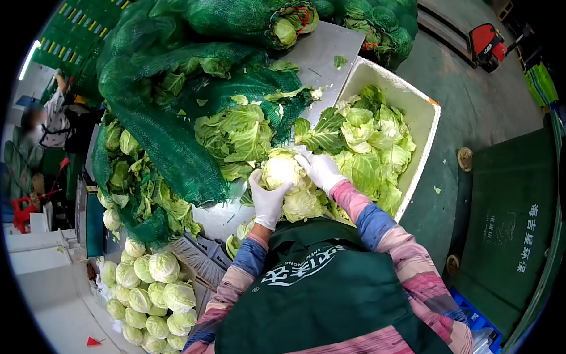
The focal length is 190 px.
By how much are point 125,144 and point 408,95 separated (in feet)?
4.078

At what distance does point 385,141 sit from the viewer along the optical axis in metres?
0.579

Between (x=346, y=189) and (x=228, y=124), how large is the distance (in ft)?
1.245

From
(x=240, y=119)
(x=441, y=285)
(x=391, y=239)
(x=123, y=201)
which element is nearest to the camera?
(x=441, y=285)

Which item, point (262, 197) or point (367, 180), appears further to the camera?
point (367, 180)

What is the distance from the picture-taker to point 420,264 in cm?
22.6

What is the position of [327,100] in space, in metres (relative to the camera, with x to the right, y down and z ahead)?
(0.139, -0.243, 0.555)

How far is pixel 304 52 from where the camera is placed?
0.580 m

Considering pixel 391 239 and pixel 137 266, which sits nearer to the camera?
pixel 391 239

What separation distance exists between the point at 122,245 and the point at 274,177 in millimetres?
957

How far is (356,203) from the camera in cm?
37.8

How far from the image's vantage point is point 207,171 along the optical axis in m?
0.518

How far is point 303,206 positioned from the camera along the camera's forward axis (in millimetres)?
553

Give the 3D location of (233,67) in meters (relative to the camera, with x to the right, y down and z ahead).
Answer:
(-0.188, -0.417, 0.618)

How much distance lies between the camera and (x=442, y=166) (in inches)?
45.21

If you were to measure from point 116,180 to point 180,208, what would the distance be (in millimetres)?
379

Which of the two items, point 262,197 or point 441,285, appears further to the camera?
point 262,197

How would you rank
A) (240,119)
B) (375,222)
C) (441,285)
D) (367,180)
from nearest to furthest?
(441,285)
(375,222)
(240,119)
(367,180)

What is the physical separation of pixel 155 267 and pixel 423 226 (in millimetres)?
1674

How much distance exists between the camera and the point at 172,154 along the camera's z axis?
19.04 inches

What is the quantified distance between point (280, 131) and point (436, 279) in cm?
53.1

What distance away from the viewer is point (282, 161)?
1.561 ft

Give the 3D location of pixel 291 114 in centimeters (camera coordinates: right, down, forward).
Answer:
(2.4, -18.5, 53.6)
